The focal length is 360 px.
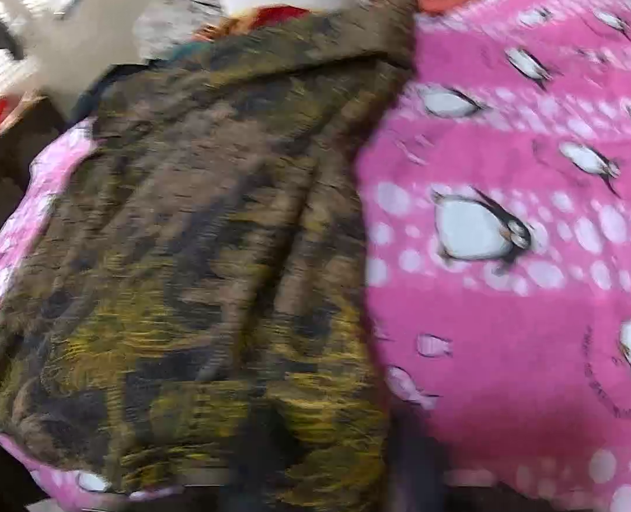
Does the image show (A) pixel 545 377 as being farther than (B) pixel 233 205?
No

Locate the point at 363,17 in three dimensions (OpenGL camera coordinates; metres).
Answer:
(0.041, 0.229, -0.284)

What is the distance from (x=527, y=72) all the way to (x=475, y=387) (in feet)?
0.914

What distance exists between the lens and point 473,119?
0.727ft

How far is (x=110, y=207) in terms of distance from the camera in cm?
29.7

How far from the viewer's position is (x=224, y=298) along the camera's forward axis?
6.53 inches

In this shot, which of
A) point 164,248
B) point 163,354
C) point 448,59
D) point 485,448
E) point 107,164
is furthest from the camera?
point 107,164

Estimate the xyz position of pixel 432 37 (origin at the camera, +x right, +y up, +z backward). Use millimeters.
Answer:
(100, 205, -270)

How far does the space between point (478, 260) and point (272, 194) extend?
114 mm

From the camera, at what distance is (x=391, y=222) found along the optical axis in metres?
0.172

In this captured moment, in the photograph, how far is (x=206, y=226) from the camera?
0.214 m

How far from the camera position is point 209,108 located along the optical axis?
32.6 cm

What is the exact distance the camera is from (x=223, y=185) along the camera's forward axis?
0.795 ft

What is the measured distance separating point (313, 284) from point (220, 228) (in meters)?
0.080

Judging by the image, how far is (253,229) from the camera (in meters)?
0.187

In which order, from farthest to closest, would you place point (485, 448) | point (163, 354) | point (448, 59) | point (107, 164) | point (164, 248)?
1. point (107, 164)
2. point (448, 59)
3. point (164, 248)
4. point (163, 354)
5. point (485, 448)

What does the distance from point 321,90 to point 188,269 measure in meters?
0.177

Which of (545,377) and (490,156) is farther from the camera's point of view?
(490,156)

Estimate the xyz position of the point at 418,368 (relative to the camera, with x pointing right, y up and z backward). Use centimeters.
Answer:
(4.0, -4.3, -13.0)

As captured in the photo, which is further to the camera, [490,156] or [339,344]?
[490,156]

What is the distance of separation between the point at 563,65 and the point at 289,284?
0.318 m

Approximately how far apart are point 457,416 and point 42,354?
0.952ft

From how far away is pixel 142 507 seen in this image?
62 mm
